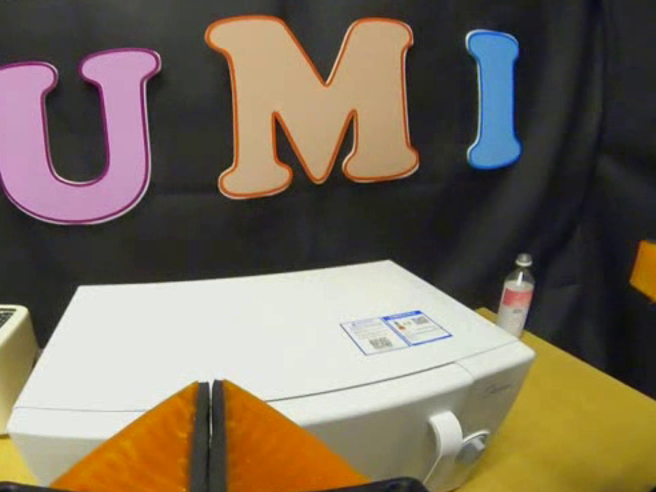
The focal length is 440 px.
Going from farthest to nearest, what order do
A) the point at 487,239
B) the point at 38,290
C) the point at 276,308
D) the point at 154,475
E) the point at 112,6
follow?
the point at 487,239 → the point at 38,290 → the point at 112,6 → the point at 276,308 → the point at 154,475

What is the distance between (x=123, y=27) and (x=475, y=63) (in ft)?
1.985

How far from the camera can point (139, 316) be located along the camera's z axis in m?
0.355

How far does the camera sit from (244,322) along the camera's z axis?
0.360 meters

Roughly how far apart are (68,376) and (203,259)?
0.397 m

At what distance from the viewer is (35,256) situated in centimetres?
54.5

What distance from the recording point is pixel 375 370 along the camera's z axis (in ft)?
0.965

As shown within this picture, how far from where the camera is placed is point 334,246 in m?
0.697

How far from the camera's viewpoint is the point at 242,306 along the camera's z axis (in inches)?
15.44

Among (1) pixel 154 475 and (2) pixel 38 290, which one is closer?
(1) pixel 154 475

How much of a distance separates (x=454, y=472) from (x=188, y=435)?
30.9 centimetres

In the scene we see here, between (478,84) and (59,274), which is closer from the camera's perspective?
(59,274)

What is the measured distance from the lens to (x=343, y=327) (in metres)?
0.357

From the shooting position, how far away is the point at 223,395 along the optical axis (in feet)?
0.431

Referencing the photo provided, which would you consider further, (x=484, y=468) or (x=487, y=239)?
(x=487, y=239)

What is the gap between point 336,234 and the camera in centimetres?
69.1

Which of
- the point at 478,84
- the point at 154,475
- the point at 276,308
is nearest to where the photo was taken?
the point at 154,475

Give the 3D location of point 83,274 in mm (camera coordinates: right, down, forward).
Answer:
(-372, 58, 579)

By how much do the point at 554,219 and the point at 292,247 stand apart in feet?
1.951

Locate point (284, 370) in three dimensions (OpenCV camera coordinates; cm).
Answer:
(-2.6, 9.9, 28.9)

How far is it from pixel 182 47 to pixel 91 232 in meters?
0.346

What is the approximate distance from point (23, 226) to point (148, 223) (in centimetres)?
20.3

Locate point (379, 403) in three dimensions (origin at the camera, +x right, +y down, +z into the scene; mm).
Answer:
(39, 114, 259)
